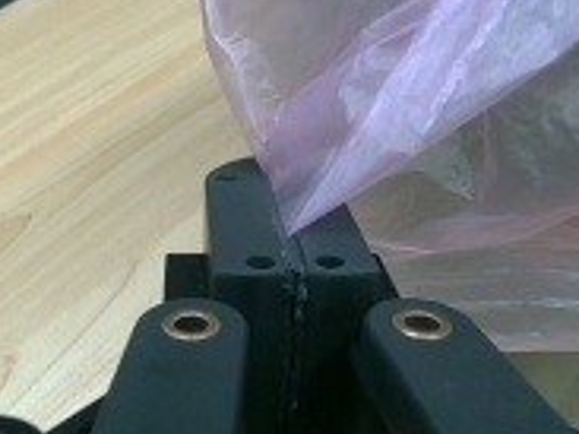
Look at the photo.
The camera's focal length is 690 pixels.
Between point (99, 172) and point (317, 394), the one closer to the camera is point (317, 394).
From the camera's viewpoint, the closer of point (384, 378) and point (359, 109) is point (384, 378).
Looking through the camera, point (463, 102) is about 92 mm away.
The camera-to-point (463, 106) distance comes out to 92 mm.
